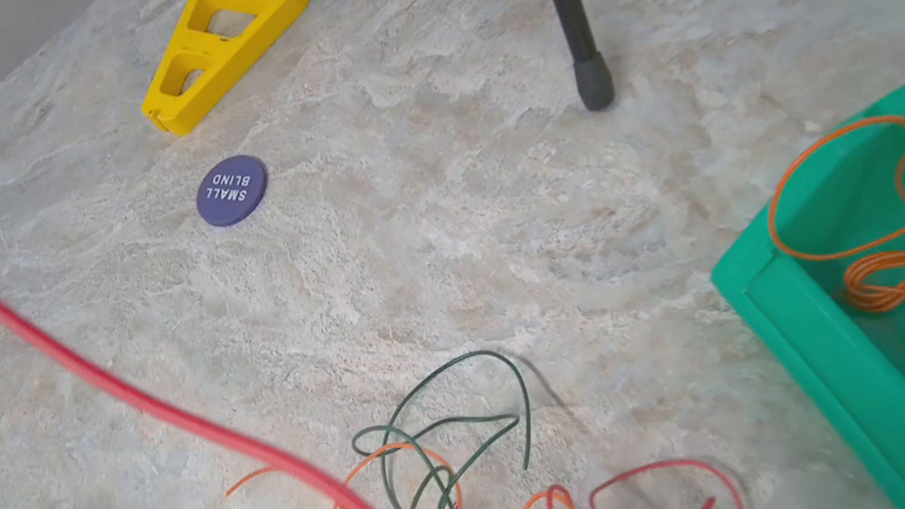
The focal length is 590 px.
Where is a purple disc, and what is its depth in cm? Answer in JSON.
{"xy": [231, 188], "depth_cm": 38.6}
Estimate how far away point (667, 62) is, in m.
0.334
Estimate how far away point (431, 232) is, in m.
0.334
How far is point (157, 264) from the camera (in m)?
0.383
